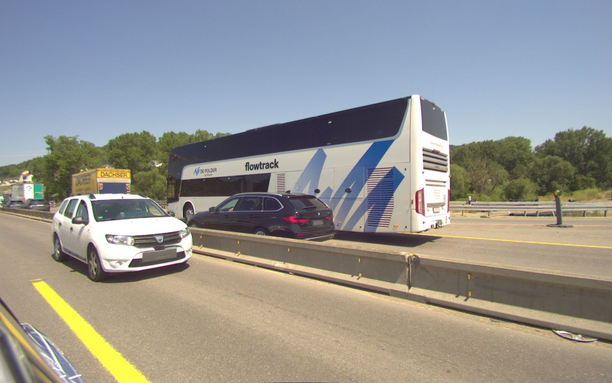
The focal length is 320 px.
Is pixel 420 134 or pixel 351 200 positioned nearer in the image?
pixel 420 134

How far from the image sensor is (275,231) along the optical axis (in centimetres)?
721

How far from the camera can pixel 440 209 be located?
8.50 meters

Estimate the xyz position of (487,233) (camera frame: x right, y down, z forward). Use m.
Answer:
(6.37, 1.43, 10.86)

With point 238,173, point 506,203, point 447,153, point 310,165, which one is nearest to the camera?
point 447,153

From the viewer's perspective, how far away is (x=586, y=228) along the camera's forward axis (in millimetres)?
12453

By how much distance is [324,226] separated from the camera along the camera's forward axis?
7202mm

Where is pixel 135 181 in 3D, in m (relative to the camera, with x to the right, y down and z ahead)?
(-14.44, -0.76, 27.72)

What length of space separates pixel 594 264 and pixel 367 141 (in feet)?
17.8

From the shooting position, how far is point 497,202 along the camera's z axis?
63.6ft

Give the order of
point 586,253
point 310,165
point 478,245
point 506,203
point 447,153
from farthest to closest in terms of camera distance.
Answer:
point 506,203 → point 310,165 → point 447,153 → point 478,245 → point 586,253

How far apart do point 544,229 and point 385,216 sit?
7.95 meters

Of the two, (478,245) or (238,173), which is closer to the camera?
(478,245)

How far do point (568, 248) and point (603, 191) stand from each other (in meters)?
44.0

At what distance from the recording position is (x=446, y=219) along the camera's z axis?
345 inches

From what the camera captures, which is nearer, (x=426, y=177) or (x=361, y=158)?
(x=426, y=177)

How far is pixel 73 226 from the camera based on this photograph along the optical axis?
654 cm

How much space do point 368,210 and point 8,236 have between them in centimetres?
1409

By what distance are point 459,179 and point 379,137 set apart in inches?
118

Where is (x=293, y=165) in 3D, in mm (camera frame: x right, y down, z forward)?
(-270, -836, 10896)

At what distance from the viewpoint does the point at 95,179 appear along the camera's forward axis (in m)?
25.6

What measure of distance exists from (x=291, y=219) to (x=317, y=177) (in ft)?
11.6

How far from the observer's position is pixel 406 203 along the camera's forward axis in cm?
829
